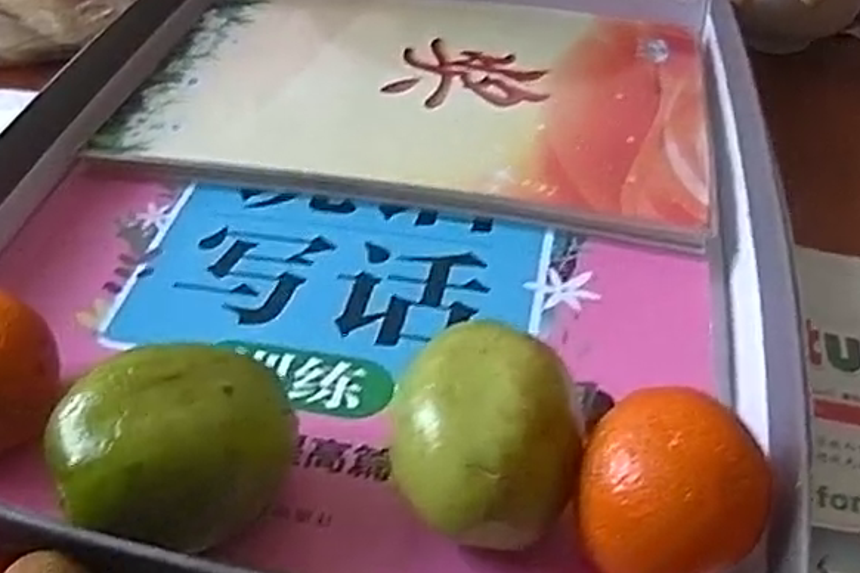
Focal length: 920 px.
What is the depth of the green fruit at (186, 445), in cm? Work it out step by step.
Real span: about 4.9 cm
Edge pixels: (52, 413), (288, 470)
Span in pixels = sqrt((288 - 52)^2 + (470 - 413)^2) = 243 px
Distance from the camera = focal length * real span / span in pixels = 920 * 4.9 / 243 = 18.6 cm
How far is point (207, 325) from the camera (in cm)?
24.3
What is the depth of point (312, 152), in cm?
28.1
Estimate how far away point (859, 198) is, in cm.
28.6
